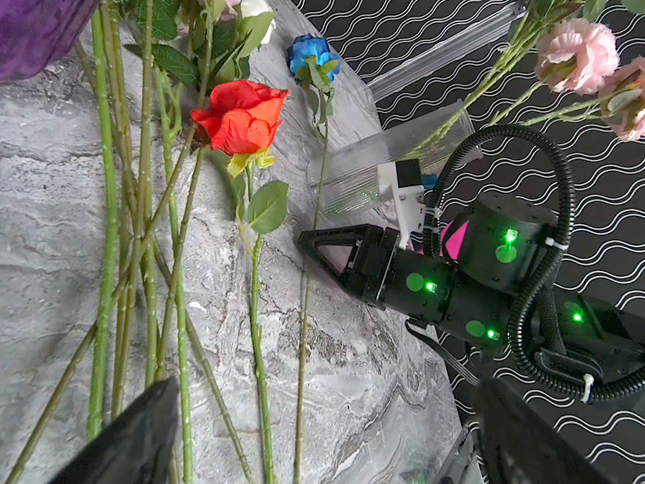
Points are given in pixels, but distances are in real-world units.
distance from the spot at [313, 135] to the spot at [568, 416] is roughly 25 in
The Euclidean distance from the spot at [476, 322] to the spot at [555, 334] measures 2 in.
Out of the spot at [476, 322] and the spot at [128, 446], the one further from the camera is the spot at [476, 322].
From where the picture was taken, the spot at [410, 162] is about 15 in away.
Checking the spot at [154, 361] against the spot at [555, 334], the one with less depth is the spot at [154, 361].
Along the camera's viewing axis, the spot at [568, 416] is 26 in out.
